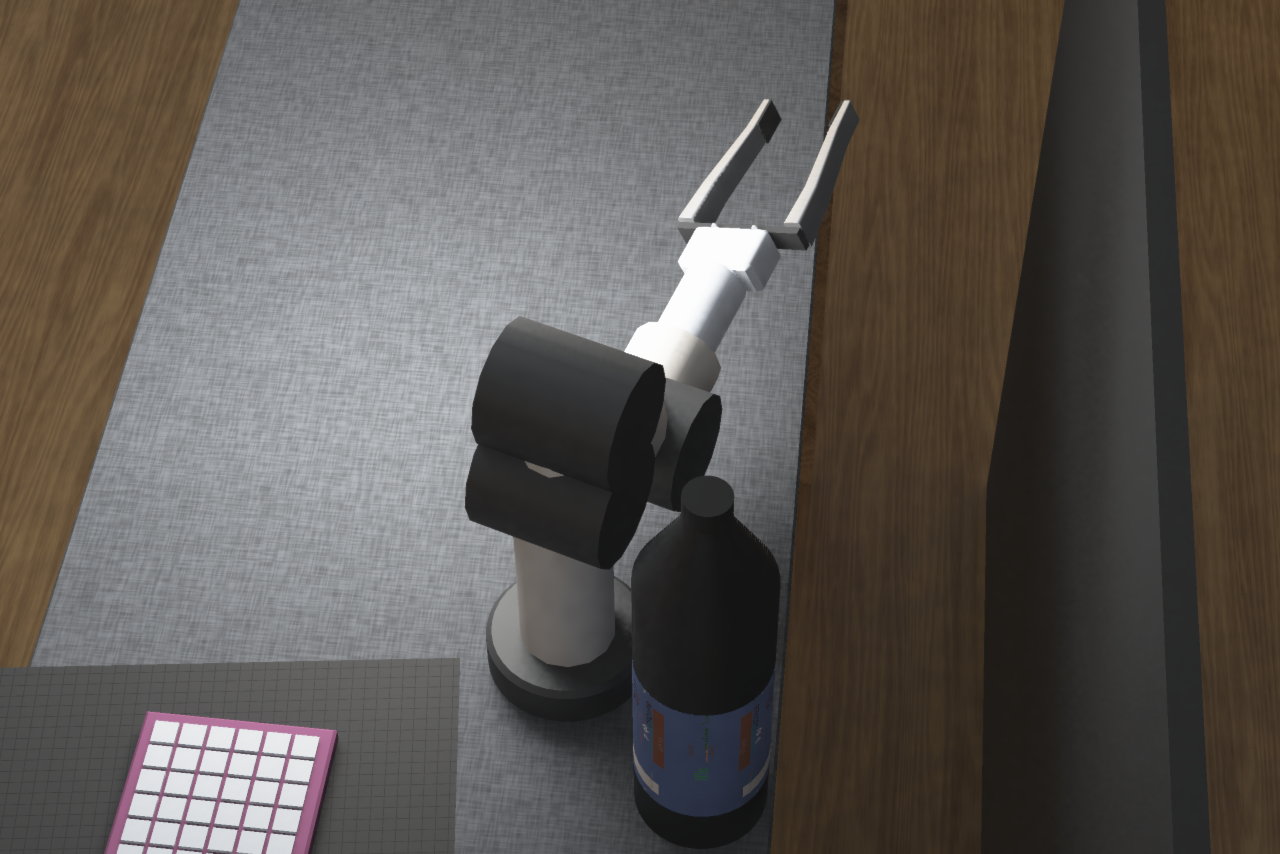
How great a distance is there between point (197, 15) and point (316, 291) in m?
1.69

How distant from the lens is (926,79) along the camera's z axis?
134.24 inches

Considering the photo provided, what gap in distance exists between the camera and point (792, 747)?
8.891 feet

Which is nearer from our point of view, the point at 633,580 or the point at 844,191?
the point at 633,580

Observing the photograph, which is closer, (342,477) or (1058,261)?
(342,477)

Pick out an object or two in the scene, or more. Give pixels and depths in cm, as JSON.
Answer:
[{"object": "bottle", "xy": [703, 671], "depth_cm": 145.2}]

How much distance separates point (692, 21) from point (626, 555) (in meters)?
0.58

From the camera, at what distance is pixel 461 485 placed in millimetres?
1802

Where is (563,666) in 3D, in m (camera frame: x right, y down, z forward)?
(-0.051, 0.160, 1.656)

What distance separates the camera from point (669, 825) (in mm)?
1593

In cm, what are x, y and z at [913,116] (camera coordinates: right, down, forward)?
(37.1, -42.1, 336.2)

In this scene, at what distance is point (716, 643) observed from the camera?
1431mm

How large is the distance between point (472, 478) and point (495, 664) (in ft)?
0.60

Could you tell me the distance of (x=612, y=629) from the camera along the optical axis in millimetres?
1662

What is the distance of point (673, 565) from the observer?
4.655ft

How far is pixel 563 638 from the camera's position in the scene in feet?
5.35

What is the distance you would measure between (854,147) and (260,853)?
6.328ft

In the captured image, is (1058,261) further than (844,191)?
No
